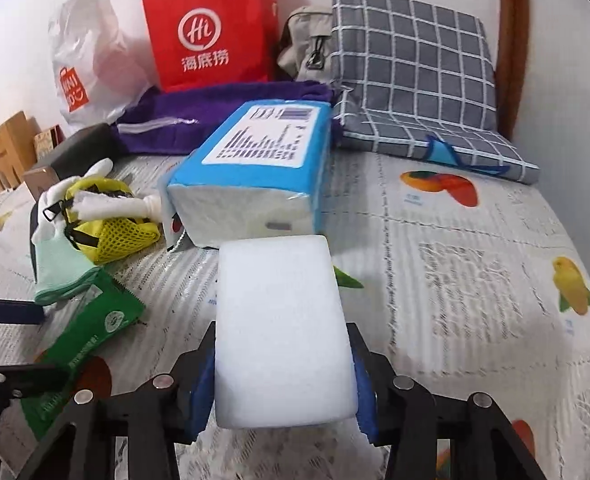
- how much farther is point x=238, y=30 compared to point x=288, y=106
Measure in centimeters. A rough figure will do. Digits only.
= 13
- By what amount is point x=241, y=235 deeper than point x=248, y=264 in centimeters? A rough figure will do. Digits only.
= 6
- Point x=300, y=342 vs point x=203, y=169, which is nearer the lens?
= point x=300, y=342
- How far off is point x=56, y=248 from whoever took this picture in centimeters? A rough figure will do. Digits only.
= 16
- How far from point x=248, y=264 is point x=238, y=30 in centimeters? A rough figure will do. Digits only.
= 45
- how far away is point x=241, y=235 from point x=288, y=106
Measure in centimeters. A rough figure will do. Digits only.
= 14
